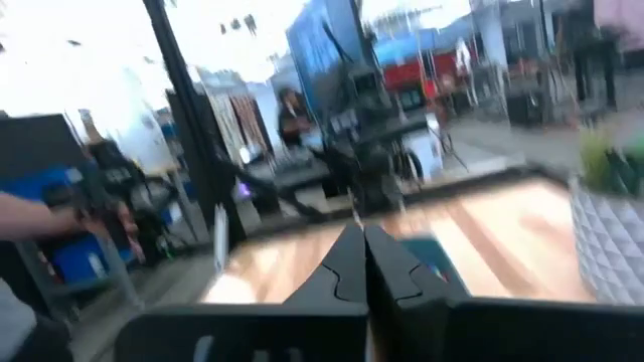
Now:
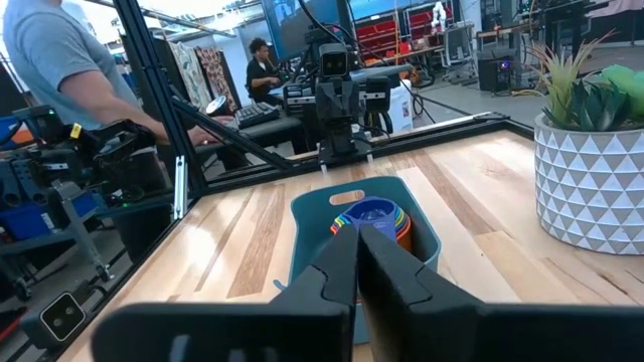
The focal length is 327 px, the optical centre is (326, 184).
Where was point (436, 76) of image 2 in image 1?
[464, 115]
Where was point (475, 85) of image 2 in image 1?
[505, 123]
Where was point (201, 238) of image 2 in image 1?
[242, 291]
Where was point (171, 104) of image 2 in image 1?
[214, 160]
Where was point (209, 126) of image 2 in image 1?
[248, 179]
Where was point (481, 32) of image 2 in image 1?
[507, 72]
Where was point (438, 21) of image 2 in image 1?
[462, 63]
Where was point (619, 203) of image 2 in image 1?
out of view
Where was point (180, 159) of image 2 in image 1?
[221, 212]
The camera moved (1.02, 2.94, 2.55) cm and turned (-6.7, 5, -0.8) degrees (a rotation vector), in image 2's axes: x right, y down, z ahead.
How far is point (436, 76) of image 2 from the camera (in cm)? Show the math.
Match in image 1: (464, 115)
Lens distortion: small
With the camera's turn undone = (464, 115) rotated by (6.7, -5, 0.8) degrees = (436, 79)
Disparity in y = 79 - 76 = 3 px, too small to triangulate
Depth ~ 513.2 cm
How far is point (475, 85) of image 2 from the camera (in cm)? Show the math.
Match in image 1: (505, 123)
Lens distortion: small
With the camera's turn undone = (505, 123) rotated by (6.7, -5, 0.8) degrees = (475, 88)
Disparity in y = 88 - 85 = 3 px, too small to triangulate
Depth ~ 494.4 cm
